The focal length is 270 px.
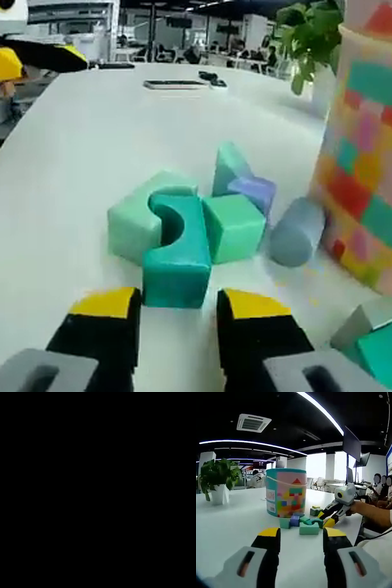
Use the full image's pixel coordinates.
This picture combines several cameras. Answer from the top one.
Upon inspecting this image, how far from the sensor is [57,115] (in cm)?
37.5

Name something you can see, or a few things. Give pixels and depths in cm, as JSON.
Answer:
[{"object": "teal arch block", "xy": [177, 264], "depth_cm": 11.1}, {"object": "white table", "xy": [45, 165], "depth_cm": 23.0}]

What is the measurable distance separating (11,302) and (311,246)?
0.164 m

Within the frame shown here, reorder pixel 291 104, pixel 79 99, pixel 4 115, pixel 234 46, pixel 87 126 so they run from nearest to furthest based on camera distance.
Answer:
pixel 87 126, pixel 79 99, pixel 291 104, pixel 4 115, pixel 234 46

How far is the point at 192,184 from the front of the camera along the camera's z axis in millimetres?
171

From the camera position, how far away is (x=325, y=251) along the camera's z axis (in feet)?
0.566

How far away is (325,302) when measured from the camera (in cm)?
13.4

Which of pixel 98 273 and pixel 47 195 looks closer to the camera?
pixel 98 273

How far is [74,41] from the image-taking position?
1.811 meters

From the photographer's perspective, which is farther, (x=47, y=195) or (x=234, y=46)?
(x=234, y=46)

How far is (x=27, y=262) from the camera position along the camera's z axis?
0.129 m

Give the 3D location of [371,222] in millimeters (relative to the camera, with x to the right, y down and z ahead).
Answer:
(106, 18, 136)

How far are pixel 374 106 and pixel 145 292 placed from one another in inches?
6.17

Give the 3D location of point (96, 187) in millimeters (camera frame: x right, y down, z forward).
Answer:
(-81, -6, 210)

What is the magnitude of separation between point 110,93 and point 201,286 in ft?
1.762

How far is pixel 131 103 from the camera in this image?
0.480m

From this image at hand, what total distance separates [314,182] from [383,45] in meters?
0.123

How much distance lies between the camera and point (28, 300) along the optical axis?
109mm
